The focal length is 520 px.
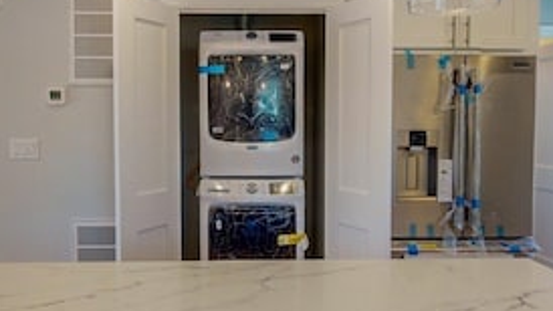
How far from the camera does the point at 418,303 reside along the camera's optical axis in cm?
120

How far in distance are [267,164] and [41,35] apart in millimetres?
1452

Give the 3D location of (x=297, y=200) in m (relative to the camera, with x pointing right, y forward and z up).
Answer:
(0.11, 3.05, -0.26)

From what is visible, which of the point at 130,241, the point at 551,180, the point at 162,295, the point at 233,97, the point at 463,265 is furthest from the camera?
the point at 551,180

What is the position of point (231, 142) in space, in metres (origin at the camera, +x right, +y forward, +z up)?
(-0.28, 3.03, 0.08)

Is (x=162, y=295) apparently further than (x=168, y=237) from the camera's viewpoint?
No

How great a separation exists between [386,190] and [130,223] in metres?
1.26

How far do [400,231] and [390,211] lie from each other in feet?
0.97

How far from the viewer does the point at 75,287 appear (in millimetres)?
1246

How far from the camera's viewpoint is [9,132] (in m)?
2.74

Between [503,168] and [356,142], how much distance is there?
0.82 meters

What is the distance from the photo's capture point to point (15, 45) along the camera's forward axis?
8.87ft

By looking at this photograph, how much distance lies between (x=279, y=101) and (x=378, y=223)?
37.3 inches

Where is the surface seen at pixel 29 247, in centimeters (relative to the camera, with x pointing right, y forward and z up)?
(-137, 277, -50)

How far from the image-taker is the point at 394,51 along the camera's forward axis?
285cm

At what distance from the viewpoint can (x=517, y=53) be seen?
114 inches

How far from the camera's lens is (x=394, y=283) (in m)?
1.34

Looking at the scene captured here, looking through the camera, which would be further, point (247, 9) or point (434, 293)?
point (247, 9)

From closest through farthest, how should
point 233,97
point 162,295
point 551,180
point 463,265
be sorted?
point 162,295, point 463,265, point 233,97, point 551,180

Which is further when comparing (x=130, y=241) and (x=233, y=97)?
(x=233, y=97)

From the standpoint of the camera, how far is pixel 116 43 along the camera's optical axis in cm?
239

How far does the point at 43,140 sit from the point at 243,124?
44.3 inches

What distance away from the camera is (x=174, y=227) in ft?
9.41
